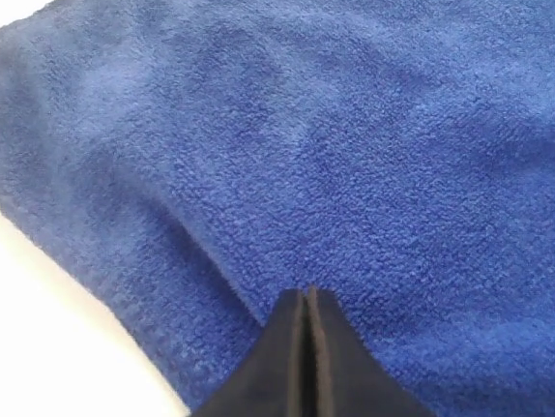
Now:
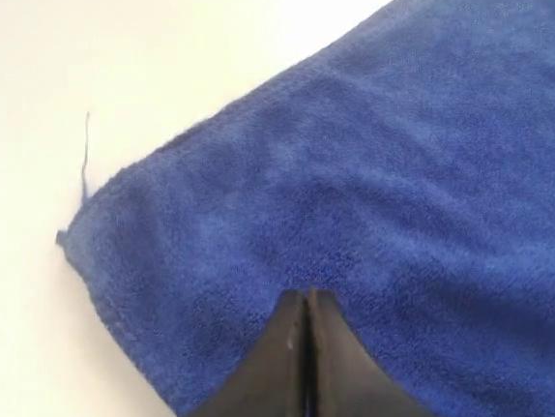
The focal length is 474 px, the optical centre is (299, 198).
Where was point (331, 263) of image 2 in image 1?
[241, 116]
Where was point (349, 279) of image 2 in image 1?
[262, 132]
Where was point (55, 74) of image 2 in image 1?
out of view
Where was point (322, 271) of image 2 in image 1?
[231, 124]
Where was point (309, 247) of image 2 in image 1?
[214, 100]
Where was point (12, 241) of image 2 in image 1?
out of view
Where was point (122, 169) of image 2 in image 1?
out of view
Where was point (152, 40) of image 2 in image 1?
out of view
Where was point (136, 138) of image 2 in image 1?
[15, 3]
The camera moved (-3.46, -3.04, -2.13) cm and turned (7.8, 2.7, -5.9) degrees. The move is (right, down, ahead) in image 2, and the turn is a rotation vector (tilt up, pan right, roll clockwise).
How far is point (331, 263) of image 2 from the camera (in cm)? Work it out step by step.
Same point in image 1: (241, 116)
Lens distortion: small
Corrected for the turn = (241, 116) rotated by (-7.8, -2.7, 5.9) degrees = (225, 174)
Parallax in x = 225 - 331 = -106 px
Pixels from centre = 225 - 299 = -74 px
Depth = (focal length * move right - pixels from centre * move ahead) / parallax = (474 * (-3.46) - (-74) * (-2.13)) / (-106) = (-1640.04 - 157.62) / (-106) = -1797.66 / (-106) = 17.0 cm
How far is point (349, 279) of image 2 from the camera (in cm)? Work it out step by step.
Same point in image 1: (262, 132)
Lens distortion: small
Corrected for the turn = (262, 132) rotated by (-7.8, -2.7, 5.9) degrees = (244, 192)
Parallax in x = 244 - 349 = -105 px
Pixels from centre = 244 - 299 = -55 px
Depth = (focal length * move right - pixels from centre * move ahead) / parallax = (474 * (-3.46) - (-55) * (-2.13)) / (-105) = (-1640.04 - 117.15) / (-105) = -1757.19 / (-105) = 16.7 cm
